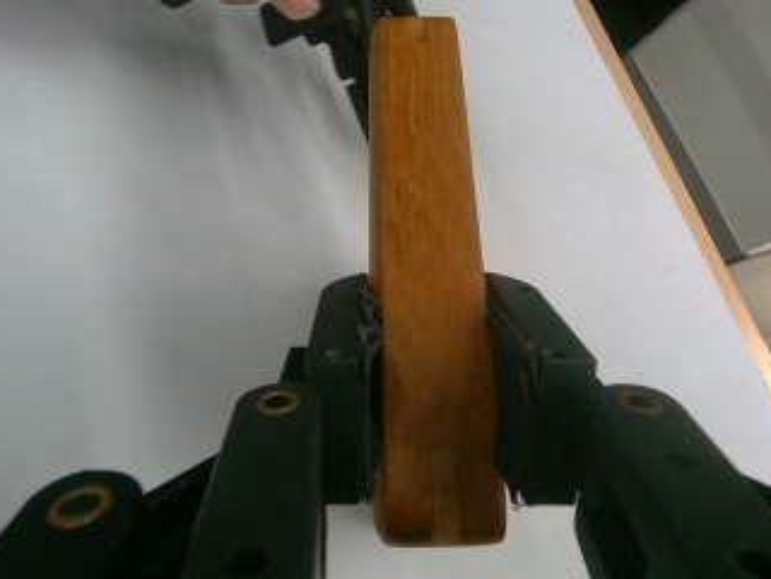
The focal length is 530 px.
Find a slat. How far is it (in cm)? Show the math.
Position in the image: (420, 218)
Edges: (372, 283), (485, 280)
Apparent size = √((485 − 372)² + (283 − 280)²) = 113 px
Real size ≈ 2.2 cm
Distance from the camera = focal length × real size ÷ apparent size = 530 × 2.2 ÷ 113 = 10.3 cm
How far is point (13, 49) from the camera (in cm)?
24.6
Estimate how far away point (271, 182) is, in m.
0.28
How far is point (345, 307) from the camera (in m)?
0.10
